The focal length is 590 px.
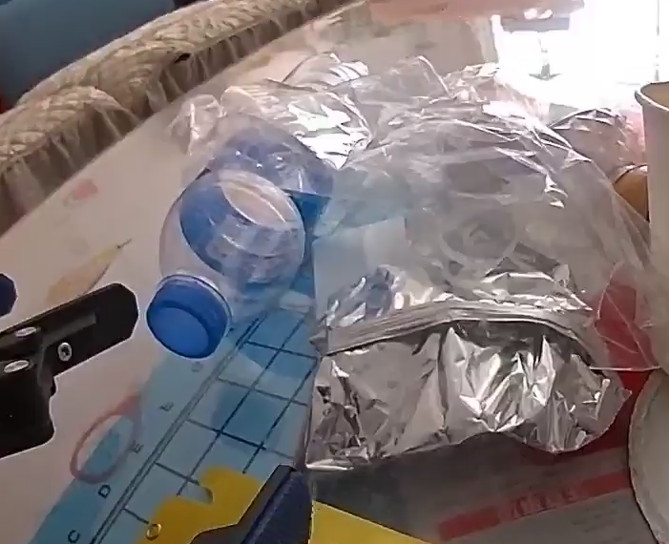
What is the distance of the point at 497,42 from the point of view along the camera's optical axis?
1.631 ft

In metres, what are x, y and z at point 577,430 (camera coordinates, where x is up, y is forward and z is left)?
(-0.039, 0.131, -0.059)

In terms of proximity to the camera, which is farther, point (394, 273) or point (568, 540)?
point (394, 273)

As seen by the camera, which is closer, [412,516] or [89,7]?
[412,516]

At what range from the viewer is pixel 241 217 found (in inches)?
8.84

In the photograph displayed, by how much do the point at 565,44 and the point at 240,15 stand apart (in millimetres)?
1058

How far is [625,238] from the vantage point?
14.8cm

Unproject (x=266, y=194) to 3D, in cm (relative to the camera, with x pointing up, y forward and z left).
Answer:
(3.1, 23.2, 2.8)

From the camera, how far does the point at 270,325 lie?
243 mm

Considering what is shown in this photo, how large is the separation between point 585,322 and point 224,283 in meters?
0.13

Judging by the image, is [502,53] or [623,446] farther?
[502,53]

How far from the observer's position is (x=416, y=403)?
0.14m

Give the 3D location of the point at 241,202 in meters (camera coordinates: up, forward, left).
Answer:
(0.027, 0.227, 0.037)

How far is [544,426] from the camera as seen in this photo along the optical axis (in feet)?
0.43

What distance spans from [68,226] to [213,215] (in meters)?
0.23

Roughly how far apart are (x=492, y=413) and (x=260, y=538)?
0.221ft

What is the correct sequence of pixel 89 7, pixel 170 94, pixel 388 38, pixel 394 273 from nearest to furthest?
pixel 394 273 → pixel 388 38 → pixel 170 94 → pixel 89 7

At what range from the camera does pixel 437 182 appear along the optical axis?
17.8 cm

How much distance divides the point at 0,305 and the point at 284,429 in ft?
0.34

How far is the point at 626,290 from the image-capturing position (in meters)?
0.14

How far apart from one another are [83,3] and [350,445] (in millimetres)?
1820

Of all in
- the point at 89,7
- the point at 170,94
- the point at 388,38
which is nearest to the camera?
the point at 388,38

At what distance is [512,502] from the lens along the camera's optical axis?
0.14 meters
